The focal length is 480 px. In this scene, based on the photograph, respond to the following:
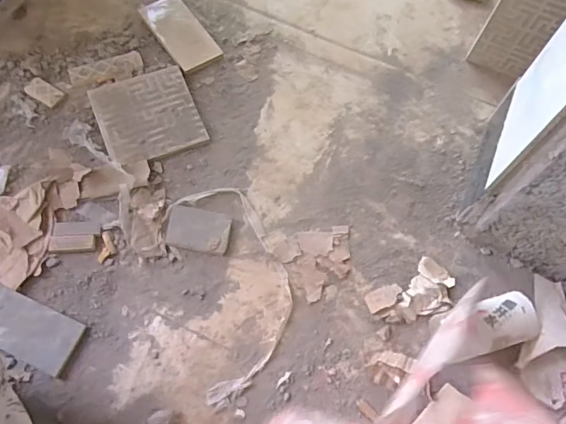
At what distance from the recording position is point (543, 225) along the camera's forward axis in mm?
556

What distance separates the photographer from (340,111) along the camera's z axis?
28.49 inches

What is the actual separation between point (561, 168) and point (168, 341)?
1.560 feet

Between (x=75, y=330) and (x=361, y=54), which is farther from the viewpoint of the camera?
(x=361, y=54)

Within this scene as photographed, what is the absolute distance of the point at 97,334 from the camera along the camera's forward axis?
0.58 meters

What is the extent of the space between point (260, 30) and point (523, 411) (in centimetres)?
62.9

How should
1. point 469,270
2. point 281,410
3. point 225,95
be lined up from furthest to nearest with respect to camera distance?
point 225,95 → point 469,270 → point 281,410

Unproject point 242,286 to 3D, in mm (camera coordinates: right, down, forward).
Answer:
(-52, 96, 615)

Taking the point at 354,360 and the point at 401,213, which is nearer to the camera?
the point at 354,360

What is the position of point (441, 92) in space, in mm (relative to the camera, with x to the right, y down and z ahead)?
(247, -187, 743)

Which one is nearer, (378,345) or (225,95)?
(378,345)

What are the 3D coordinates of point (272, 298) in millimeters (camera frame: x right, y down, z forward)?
(-14, 111, 612)

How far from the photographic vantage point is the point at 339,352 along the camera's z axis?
591mm

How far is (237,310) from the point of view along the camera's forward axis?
0.60m

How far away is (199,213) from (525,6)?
20.07 inches

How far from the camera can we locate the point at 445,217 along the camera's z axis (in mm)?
664

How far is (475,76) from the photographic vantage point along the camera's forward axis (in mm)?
753

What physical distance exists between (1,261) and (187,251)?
22.8 centimetres

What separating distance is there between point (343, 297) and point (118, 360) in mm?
289

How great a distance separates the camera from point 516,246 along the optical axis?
62.4 centimetres

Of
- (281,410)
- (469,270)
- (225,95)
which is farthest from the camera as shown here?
(225,95)

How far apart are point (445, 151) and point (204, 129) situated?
35.3 cm

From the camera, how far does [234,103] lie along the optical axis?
710 mm
